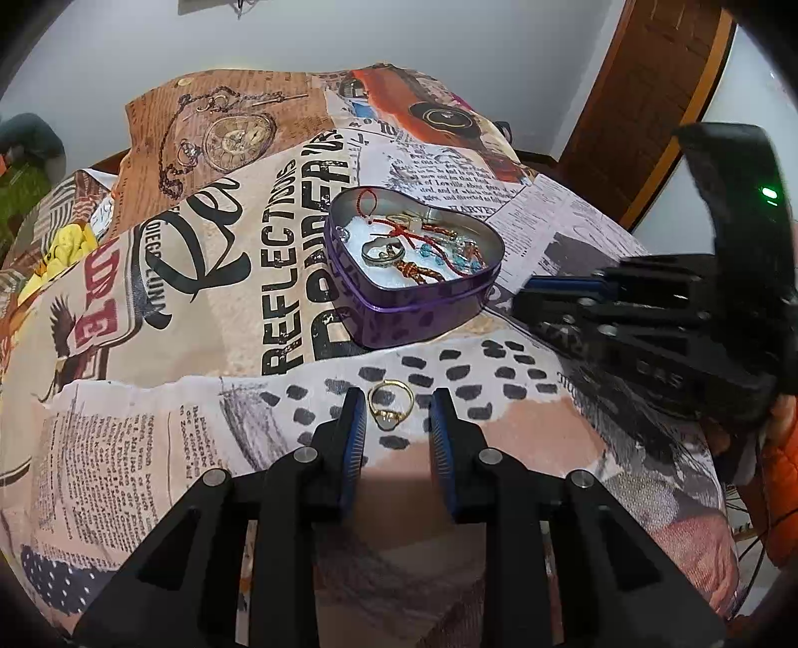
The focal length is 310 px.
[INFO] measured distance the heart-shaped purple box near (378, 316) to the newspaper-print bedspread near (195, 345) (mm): 104
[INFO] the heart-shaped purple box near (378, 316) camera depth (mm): 126
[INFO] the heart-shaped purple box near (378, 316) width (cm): 8.7
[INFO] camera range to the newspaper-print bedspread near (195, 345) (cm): 13.9
